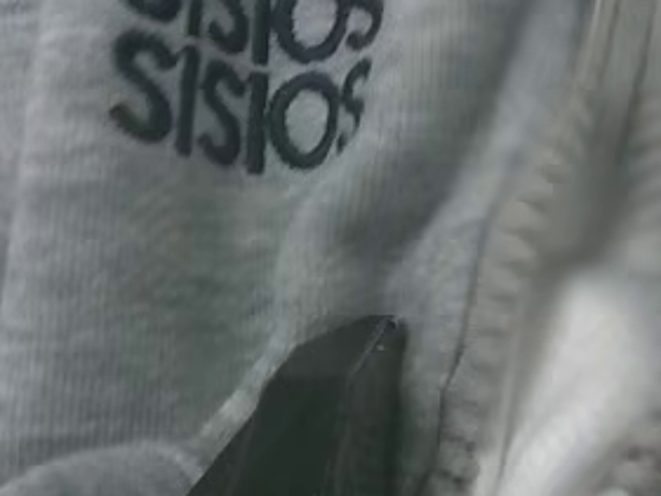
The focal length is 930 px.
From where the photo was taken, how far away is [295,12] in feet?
0.374

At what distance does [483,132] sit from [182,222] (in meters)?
0.034

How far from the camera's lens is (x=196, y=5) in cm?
11.1

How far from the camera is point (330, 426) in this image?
7.4cm

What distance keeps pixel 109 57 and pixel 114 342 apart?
0.031 metres

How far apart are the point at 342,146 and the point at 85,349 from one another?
0.035 meters

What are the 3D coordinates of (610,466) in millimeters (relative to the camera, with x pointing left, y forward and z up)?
(-28, 88, -22)

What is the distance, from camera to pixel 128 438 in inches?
3.69

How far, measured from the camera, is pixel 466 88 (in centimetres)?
10.2

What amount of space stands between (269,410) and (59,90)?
0.153 ft

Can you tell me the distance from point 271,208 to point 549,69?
0.035m

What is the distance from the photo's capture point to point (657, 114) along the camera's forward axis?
9.9cm

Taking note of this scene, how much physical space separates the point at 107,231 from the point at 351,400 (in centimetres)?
3.6

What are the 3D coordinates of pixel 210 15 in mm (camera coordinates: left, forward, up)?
(13, 111, 27)

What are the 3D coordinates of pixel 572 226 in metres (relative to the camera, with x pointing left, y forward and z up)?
(-0.026, 0.099, 0.002)

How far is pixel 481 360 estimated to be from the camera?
9.8 cm

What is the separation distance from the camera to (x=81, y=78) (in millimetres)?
104

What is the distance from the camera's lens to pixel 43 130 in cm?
10.3
